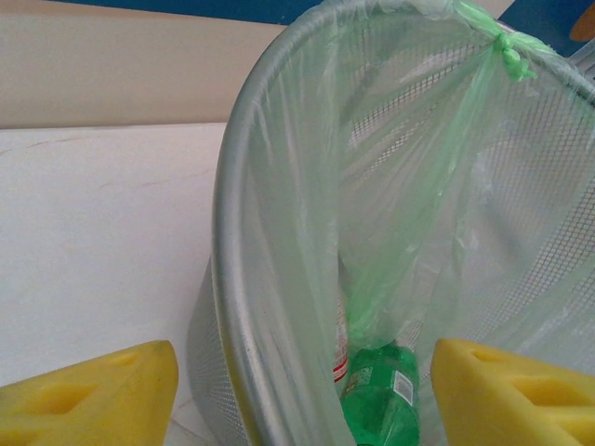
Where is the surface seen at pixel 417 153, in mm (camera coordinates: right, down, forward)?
(77, -44, 235)

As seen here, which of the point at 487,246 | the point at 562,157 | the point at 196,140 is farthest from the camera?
the point at 196,140

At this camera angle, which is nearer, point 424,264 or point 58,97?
point 424,264

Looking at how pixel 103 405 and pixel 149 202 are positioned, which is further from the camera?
pixel 149 202

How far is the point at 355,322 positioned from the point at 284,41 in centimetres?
25.6

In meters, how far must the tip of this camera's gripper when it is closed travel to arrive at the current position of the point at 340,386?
0.238

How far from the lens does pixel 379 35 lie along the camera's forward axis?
0.165 m

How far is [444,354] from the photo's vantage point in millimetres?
86

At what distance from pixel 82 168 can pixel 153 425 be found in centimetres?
34.6

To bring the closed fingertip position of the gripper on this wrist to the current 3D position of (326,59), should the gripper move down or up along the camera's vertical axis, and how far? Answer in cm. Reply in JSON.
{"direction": "up", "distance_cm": 9.8}

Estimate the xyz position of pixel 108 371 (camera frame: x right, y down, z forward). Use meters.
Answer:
(-0.039, 0.030, 0.074)

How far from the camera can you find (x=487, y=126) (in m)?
0.224

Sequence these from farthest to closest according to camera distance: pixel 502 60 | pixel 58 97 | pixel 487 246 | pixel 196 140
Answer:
pixel 196 140
pixel 58 97
pixel 487 246
pixel 502 60

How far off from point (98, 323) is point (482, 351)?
0.318m

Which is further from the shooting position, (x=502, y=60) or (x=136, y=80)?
(x=136, y=80)

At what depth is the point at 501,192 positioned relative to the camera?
0.244 meters

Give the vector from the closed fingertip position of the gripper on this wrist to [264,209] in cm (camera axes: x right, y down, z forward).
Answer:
(-1.0, -3.8, 0.2)

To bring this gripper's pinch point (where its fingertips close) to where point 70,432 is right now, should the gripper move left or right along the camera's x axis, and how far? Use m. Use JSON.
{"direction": "left", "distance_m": 0.036}

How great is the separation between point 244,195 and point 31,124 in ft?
1.264

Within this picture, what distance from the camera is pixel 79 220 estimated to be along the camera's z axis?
0.338m

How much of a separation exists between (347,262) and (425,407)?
5.46 inches

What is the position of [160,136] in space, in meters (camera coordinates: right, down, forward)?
(-0.154, -0.096, 0.407)

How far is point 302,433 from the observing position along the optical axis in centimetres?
7.7

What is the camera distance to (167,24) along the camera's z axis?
320mm

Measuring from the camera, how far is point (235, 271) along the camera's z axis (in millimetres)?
80

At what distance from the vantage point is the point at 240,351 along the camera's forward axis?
0.075 meters

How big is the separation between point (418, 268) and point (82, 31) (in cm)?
33.7
